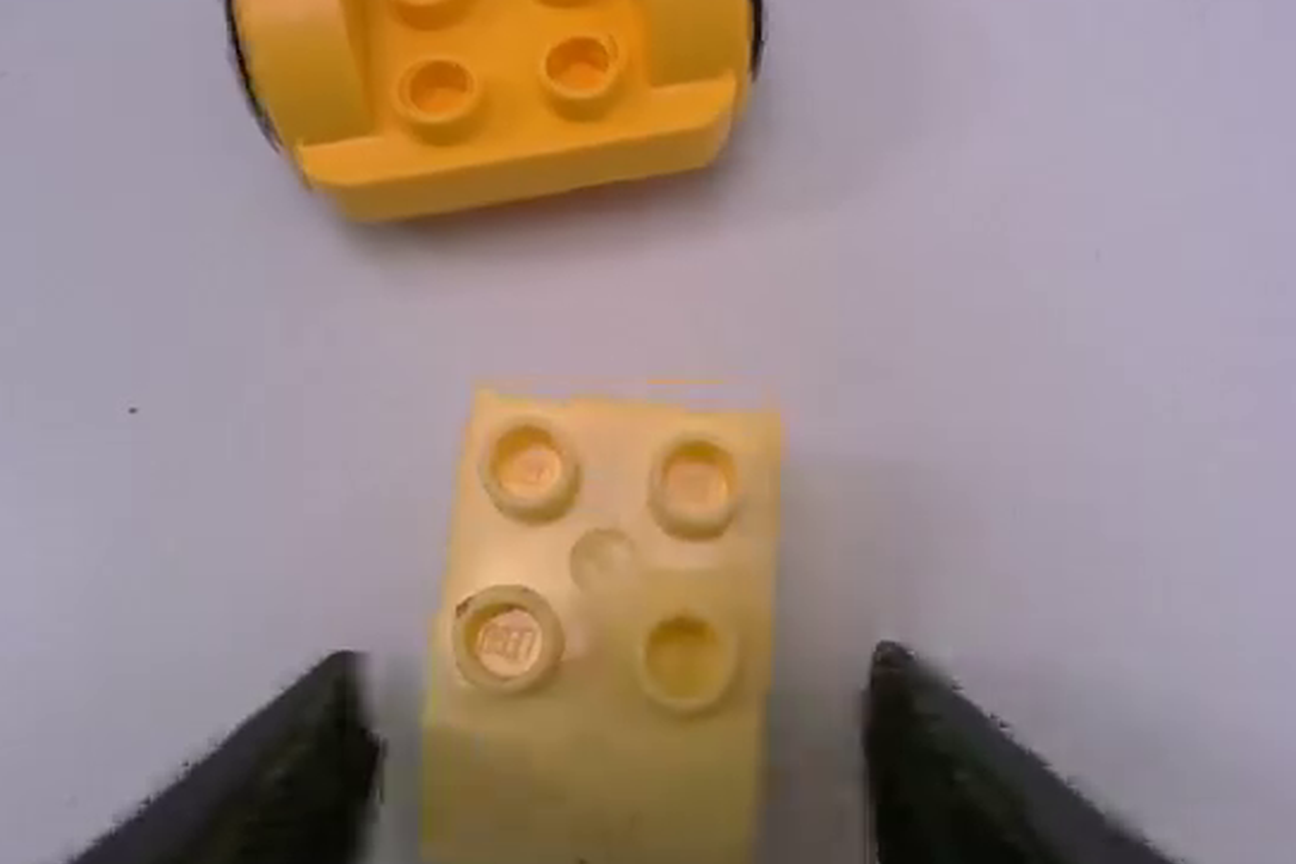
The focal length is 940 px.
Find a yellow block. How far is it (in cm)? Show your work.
Position in the image: (600, 662)
Edges: (433, 631), (768, 658)
Apparent span = √((768 - 433)² + (658 - 631)²) = 336 px
Actual span ≈ 3.1 cm
Distance from the camera = focal length × actual span / apparent span = 940 × 3.1 / 336 = 8.7 cm
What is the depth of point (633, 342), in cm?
11.8
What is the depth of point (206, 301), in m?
0.12
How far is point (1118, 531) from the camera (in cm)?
10.8
